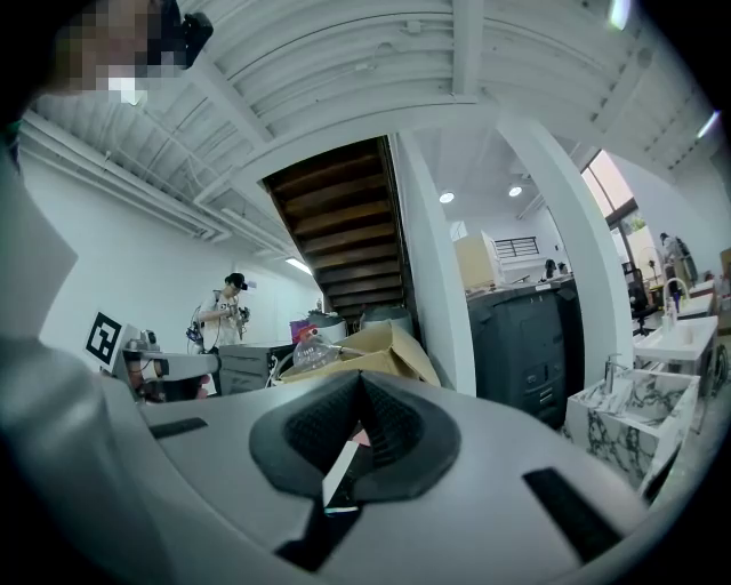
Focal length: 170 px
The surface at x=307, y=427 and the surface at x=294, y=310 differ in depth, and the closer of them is the surface at x=307, y=427.
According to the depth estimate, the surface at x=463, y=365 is 0.71 metres from the camera.
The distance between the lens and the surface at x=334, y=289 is 2.69 metres.
